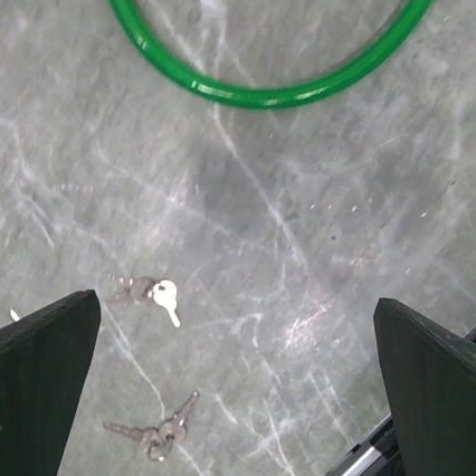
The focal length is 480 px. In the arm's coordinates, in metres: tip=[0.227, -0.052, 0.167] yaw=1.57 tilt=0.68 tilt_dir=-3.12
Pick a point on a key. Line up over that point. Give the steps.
Key: at (172, 430)
Spot straight below the gripper: (251, 224)
Error right in the picture ≈ -0.054 m
Error up in the picture ≈ -0.149 m
Picture right, in the arm's axes = (cos(yaw), sin(yaw)) = (cos(1.57), sin(1.57)) = (0.001, 1.000)
Picture up, in the arm's axes = (-sin(yaw), cos(yaw)) = (-1.000, 0.001)
Move = error right * picture right + error up * picture up = -0.054 * (0.001, 1.000) + (-0.149) * (-1.000, 0.001) = (0.149, -0.054) m
Target = tip + move = (0.227, -0.052) + (0.149, -0.054) = (0.376, -0.106) m
Length of the move = sqrt(0.149^2 + (-0.054)^2) = 0.158 m
Lined up before the move (within 0.02 m)? 0.158 >= 0.02, so no
